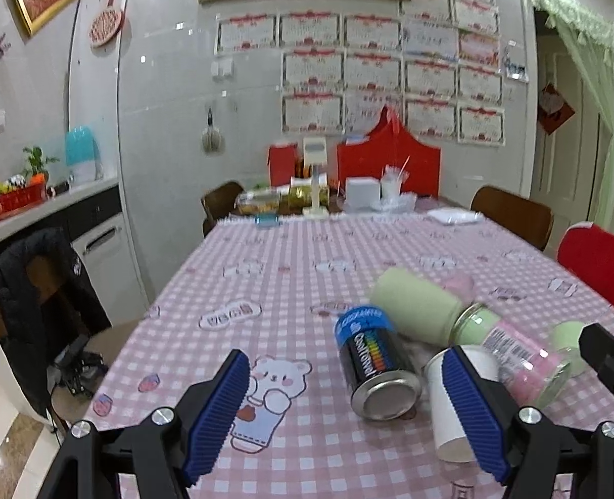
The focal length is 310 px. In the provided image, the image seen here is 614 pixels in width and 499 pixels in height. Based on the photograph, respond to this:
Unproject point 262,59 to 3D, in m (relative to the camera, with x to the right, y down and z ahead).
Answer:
(-0.219, -0.841, 1.196)

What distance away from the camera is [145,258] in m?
1.512

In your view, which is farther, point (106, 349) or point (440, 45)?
point (440, 45)

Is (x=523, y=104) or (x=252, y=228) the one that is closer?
(x=252, y=228)

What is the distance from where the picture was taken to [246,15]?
1.112 metres

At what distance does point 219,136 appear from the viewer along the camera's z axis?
1.317 meters

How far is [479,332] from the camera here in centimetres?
28.2

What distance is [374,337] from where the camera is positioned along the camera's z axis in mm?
280

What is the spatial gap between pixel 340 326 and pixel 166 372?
218 mm

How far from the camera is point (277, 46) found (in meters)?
1.175

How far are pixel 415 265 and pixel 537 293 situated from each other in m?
0.246

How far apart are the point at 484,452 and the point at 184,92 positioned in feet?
5.065

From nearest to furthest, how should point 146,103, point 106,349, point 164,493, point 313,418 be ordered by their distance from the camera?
1. point 164,493
2. point 313,418
3. point 106,349
4. point 146,103

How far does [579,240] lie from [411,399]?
76.4 cm

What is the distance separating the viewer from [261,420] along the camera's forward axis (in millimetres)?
266

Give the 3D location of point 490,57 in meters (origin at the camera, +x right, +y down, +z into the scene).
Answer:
(0.878, -0.993, 1.147)

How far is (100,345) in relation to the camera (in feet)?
2.758

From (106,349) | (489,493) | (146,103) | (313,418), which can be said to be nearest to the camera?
(489,493)

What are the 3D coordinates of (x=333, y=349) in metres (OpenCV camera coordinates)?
(0.031, 0.121, 0.365)

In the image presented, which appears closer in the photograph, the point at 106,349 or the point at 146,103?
the point at 106,349

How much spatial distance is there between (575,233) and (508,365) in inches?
27.00

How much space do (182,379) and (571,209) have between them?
2567 mm

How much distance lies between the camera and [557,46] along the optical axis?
139.2 centimetres
